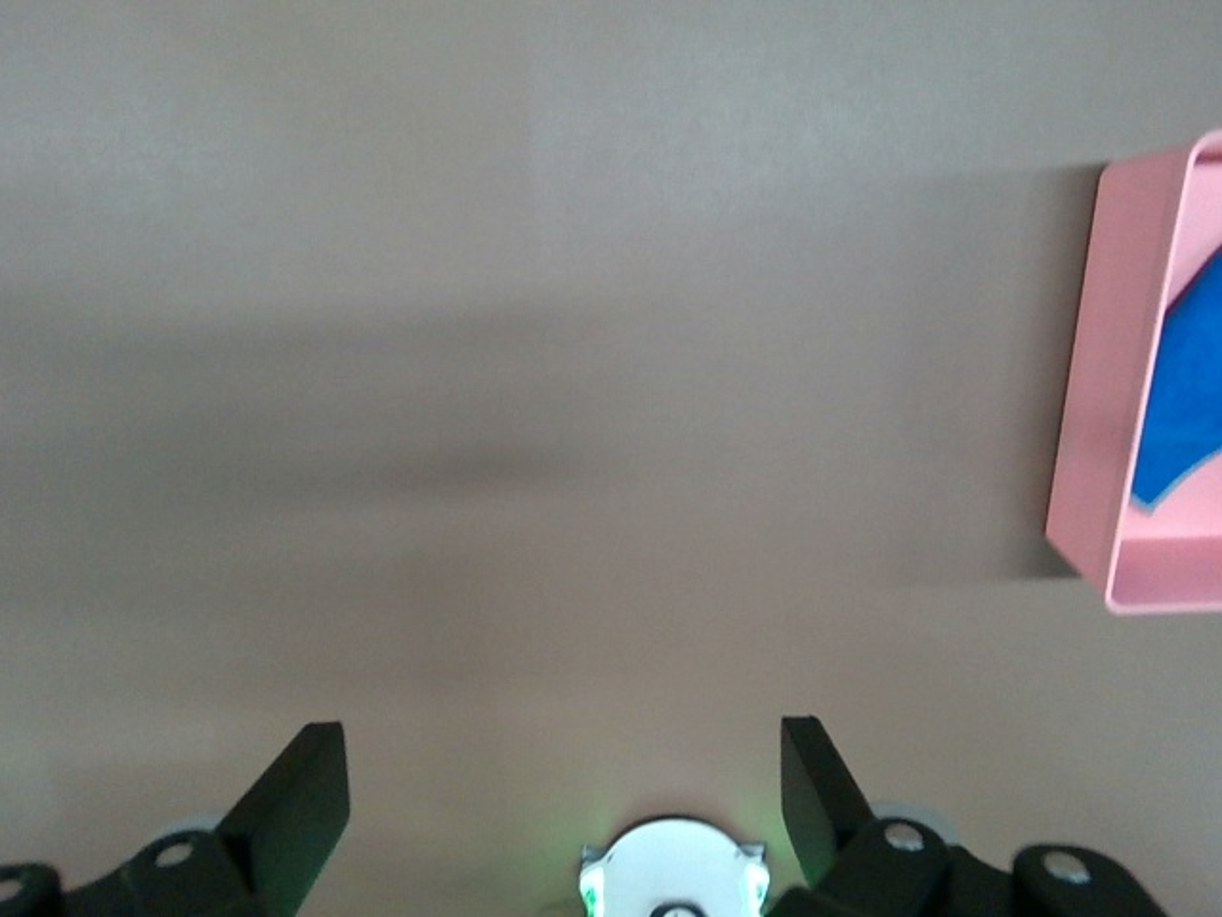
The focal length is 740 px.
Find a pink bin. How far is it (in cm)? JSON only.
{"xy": [1152, 562], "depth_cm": 58.3}
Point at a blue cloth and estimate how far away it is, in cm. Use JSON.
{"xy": [1180, 434], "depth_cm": 57.8}
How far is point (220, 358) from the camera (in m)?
0.590
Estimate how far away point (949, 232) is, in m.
0.547
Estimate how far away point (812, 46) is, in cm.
51.0
